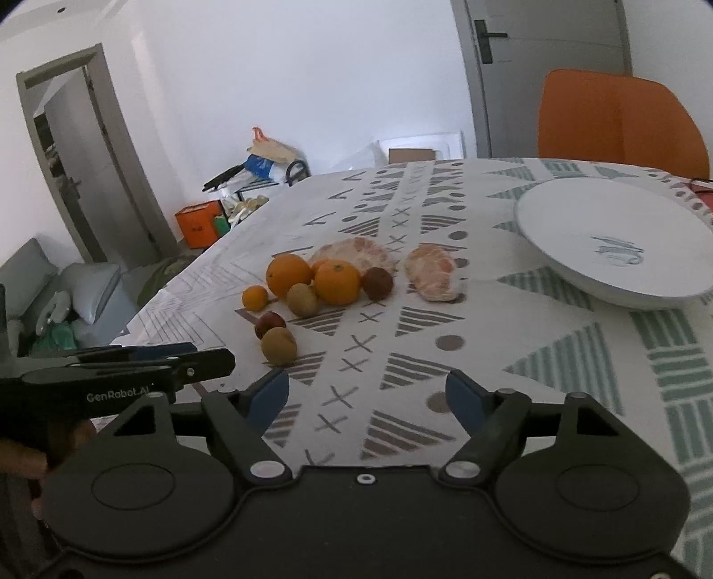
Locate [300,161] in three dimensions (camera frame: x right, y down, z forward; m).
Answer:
(-0.394, -0.793, 1.843)

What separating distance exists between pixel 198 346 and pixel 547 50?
5.797 feet

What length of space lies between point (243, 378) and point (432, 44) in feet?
5.60

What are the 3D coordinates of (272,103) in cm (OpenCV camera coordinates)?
(-56.5, -115.4, 172.0)

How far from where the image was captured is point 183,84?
174.0 centimetres

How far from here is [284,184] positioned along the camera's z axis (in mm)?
1788

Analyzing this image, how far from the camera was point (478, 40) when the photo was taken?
1171 millimetres

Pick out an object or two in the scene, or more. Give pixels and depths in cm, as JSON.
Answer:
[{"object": "orange chair", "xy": [620, 120], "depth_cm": 53.3}, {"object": "empty white plate", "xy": [615, 241], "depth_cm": 24.8}, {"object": "small orange fruit", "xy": [255, 297], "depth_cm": 29.0}]

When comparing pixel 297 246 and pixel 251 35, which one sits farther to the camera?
pixel 251 35

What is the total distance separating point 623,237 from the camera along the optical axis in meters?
0.25

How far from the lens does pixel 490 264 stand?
0.27 m

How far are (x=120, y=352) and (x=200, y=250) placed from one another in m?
2.55

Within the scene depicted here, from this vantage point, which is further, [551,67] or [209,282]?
[551,67]

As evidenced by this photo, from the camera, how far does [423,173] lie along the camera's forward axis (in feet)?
1.60

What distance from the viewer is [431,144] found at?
1601 mm

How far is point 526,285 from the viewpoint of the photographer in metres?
0.24

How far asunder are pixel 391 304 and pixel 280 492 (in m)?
0.22

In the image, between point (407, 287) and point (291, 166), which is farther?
point (291, 166)
